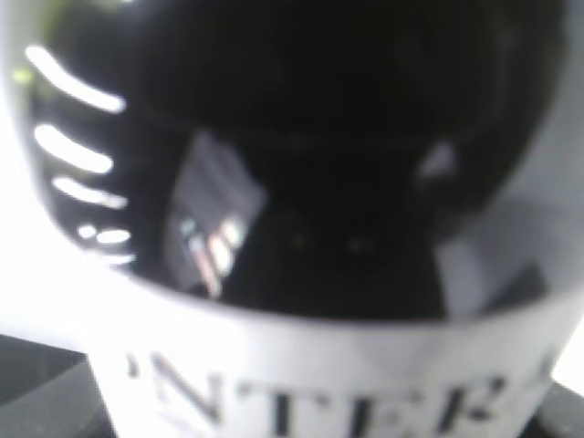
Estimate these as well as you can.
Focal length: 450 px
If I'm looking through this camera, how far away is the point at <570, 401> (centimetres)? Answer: 7.1
